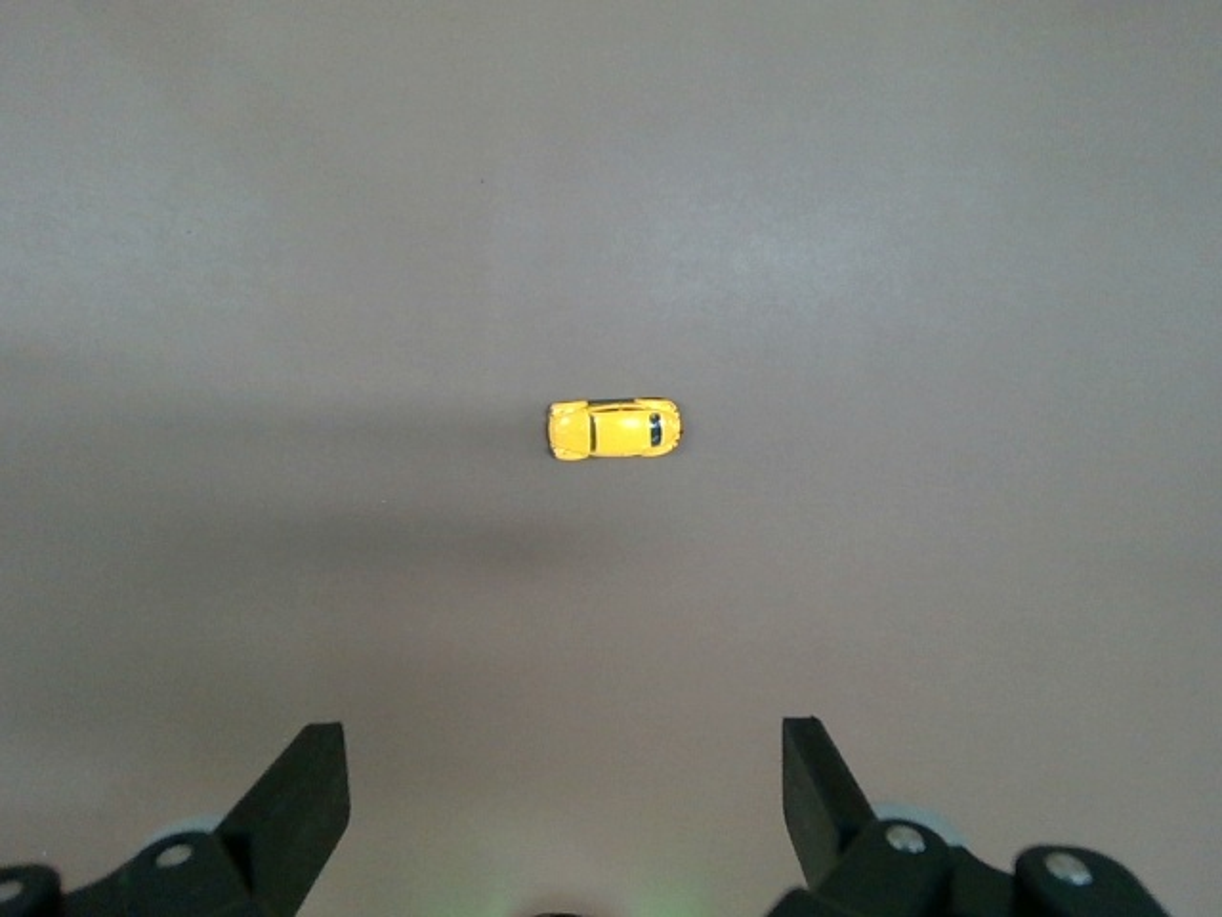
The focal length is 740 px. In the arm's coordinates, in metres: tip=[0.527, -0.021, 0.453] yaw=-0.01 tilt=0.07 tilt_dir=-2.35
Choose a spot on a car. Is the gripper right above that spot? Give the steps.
Car: pixel (611, 426)
Spot straight below the gripper: (623, 447)
Offset right in the picture: about -0.009 m
Offset up in the picture: about 0.017 m
Picture right, in the arm's axes = (cos(yaw), sin(yaw)) = (cos(-0.01), sin(-0.01)) = (1.000, -0.010)
Picture up, in the arm's axes = (-sin(yaw), cos(yaw)) = (0.010, 1.000)
Move = offset right * picture right + offset up * picture up = -0.009 * (1.000, -0.010) + 0.017 * (0.010, 1.000) = (-0.009, 0.017) m
Target = tip + move = (0.527, -0.021) + (-0.009, 0.017) = (0.518, -0.004) m
Distance to move = sqrt((-0.009)^2 + 0.017^2) = 0.019 m
Lined up (within 0.02 m)? 0.019 < 0.02, so yes
